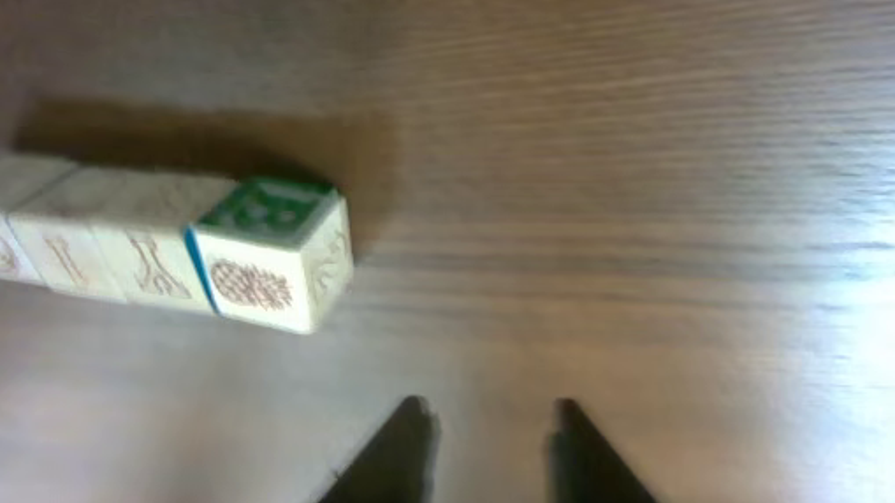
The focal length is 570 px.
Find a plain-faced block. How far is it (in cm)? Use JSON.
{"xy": [143, 220], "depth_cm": 15.6}
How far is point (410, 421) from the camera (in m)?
0.083
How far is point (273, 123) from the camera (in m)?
0.161
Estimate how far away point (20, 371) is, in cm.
28.2
